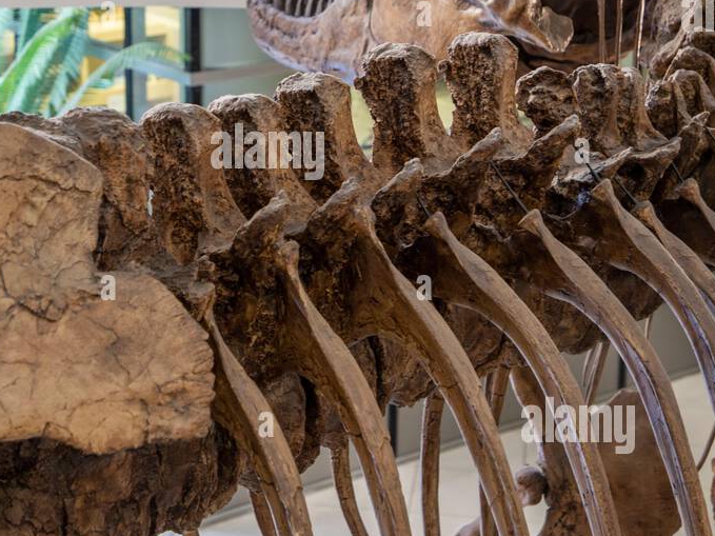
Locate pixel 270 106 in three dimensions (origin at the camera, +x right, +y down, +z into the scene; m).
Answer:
(-0.15, -0.27, 2.10)

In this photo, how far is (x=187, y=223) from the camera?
6.75 feet

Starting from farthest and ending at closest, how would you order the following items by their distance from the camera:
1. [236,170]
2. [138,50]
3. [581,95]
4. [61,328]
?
[138,50]
[581,95]
[236,170]
[61,328]

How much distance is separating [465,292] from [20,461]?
819 mm

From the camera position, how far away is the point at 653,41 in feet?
11.1

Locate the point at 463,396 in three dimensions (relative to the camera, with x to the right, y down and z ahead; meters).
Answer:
(0.17, 0.21, 2.02)

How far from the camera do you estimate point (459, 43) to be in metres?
2.51

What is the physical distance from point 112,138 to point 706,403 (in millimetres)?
7528

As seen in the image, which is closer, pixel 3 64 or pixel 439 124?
pixel 439 124

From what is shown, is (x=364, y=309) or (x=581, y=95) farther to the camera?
(x=581, y=95)

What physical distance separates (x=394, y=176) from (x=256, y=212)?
299 mm

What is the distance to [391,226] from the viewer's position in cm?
222

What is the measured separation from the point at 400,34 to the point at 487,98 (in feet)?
3.77

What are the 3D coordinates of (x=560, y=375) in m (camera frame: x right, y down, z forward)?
(0.34, 0.18, 2.14)

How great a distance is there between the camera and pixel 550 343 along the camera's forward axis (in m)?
2.17

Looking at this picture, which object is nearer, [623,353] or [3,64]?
[623,353]

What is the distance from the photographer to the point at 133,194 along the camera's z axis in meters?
1.94

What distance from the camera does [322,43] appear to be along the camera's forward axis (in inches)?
150

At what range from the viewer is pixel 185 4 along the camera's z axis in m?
7.16

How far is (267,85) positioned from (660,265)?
6.75 metres

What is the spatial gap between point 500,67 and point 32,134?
1077mm

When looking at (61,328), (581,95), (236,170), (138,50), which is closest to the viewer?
(61,328)

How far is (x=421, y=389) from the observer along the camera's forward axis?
2509 mm
